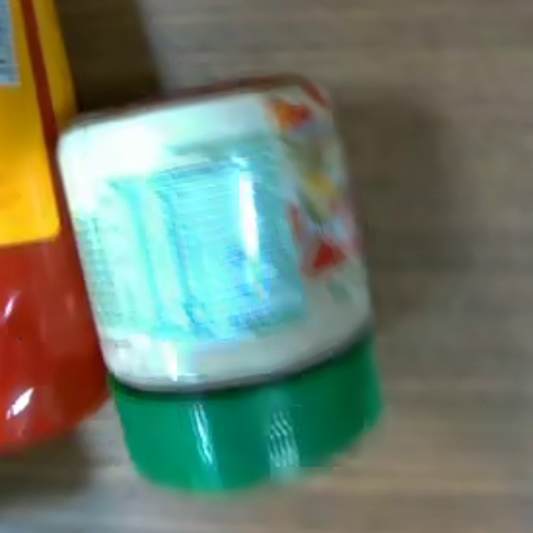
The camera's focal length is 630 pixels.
Operator: Tell me how wide the bottle at (213, 214) is. (Unit: cm) Return JSON.
Robot: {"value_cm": 5.9}
Operator: distance camera the bottle at (213, 214)
(Unit: cm) Return JSON.
Robot: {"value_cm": 12.4}
